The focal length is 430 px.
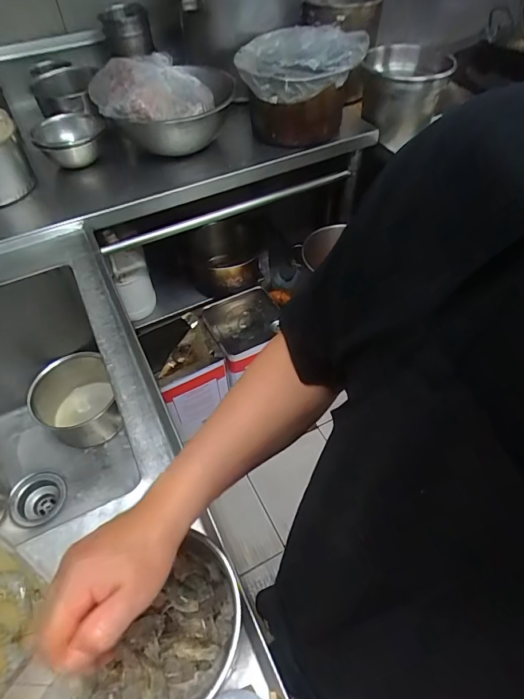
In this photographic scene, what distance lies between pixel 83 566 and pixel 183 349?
101.9 centimetres

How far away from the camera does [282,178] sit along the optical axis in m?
1.085

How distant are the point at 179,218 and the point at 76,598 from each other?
0.900 m

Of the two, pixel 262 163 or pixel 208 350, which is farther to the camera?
pixel 208 350

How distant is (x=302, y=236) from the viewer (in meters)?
2.088

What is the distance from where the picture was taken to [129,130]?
0.917m

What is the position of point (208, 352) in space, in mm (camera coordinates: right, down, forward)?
(-162, 10, 1292)

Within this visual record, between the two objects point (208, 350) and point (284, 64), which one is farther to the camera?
point (208, 350)

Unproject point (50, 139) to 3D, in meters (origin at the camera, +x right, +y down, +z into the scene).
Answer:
(-0.489, -0.483, 0.981)

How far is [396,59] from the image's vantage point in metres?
1.124

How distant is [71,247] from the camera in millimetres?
838

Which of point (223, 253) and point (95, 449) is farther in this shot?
point (223, 253)

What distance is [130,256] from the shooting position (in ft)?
4.060

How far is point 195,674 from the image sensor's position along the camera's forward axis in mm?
367

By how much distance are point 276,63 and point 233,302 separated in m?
0.688

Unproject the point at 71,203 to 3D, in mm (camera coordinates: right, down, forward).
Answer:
(-457, -350, 1022)

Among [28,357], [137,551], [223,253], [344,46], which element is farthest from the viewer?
[223,253]

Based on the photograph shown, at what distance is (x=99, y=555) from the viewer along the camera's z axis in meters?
0.300

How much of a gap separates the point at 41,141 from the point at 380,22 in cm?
100.0

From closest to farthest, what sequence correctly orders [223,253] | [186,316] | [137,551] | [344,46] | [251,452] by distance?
[137,551]
[251,452]
[344,46]
[186,316]
[223,253]

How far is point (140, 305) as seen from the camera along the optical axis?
1.367m

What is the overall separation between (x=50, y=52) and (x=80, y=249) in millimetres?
758

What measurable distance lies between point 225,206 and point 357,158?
399 millimetres
